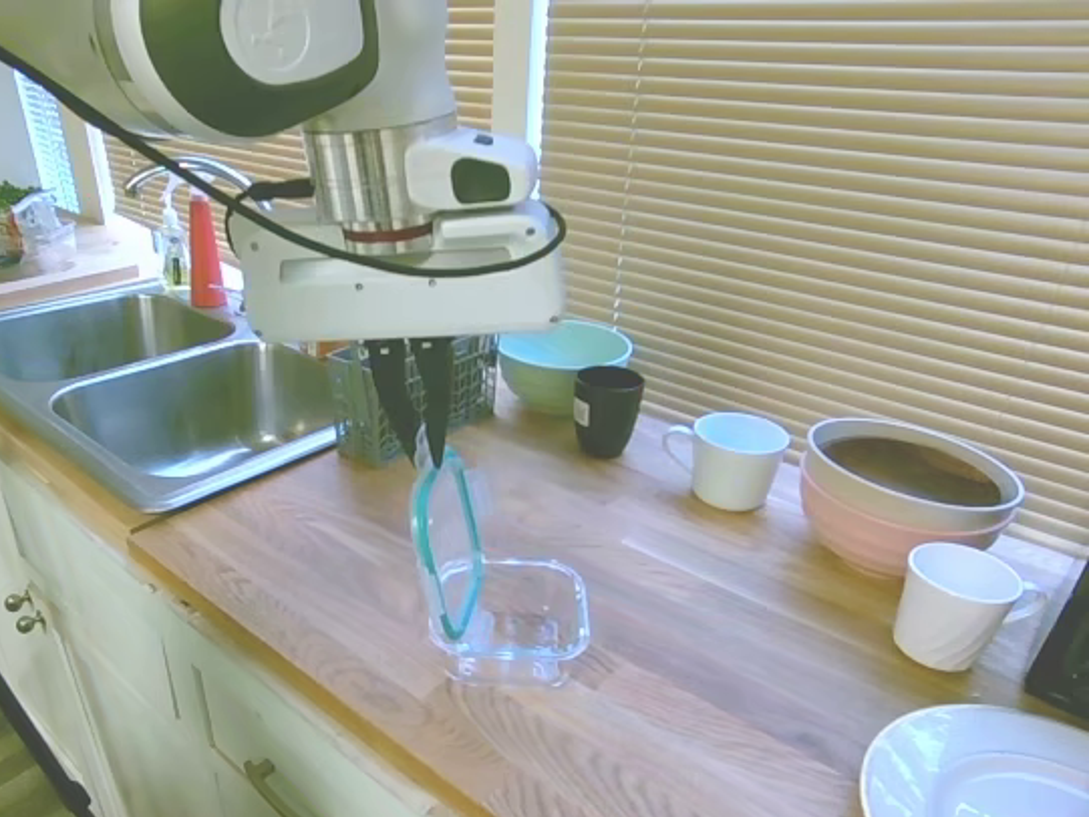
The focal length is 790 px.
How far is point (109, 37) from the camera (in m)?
0.344
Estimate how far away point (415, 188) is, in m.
0.419
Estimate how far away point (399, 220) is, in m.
0.441
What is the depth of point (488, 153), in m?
0.416
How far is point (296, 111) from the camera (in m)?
0.359
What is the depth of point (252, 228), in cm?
46.9
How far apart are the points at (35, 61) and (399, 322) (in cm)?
22.7
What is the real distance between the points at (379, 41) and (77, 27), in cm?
13.9
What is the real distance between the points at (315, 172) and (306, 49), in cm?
9.3
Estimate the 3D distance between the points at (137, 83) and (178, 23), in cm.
4.3
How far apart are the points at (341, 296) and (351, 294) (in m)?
0.007
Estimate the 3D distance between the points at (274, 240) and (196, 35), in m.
0.154
